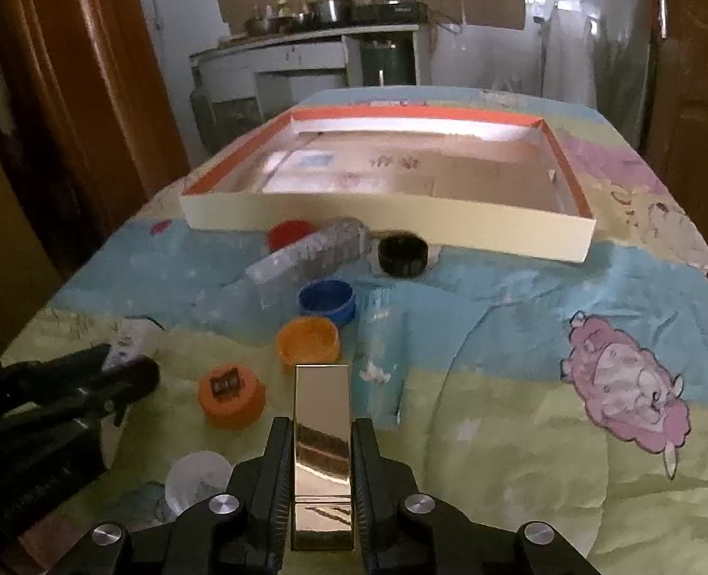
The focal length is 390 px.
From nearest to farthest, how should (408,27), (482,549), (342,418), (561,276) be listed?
1. (482,549)
2. (342,418)
3. (561,276)
4. (408,27)

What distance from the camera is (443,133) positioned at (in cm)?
40.9

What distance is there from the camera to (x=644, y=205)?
0.284 metres

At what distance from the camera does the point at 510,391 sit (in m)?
0.159

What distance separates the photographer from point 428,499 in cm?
7.3

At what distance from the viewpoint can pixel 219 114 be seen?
2.015 m

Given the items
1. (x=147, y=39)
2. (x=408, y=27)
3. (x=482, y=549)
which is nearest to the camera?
(x=482, y=549)

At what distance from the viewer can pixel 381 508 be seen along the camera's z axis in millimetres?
72

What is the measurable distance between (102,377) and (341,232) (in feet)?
0.525

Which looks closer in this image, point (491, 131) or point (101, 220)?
point (101, 220)

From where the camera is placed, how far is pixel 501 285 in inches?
8.33

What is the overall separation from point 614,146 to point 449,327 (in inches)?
16.90

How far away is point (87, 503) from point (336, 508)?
0.133 meters

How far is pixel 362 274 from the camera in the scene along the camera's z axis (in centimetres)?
23.1

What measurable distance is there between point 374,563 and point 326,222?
0.226 meters

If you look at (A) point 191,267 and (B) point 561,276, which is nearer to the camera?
(B) point 561,276

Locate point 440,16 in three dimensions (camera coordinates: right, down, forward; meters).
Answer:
(0.484, -1.470, 1.678)

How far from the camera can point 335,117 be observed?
0.436 metres

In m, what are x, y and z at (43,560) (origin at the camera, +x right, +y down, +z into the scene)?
(-0.143, 0.123, 0.101)

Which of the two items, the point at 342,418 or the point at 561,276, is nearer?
the point at 342,418

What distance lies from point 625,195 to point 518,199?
0.432 feet

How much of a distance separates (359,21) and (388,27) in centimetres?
15.2

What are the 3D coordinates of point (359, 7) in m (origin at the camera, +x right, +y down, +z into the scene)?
(0.053, -1.302, 1.451)
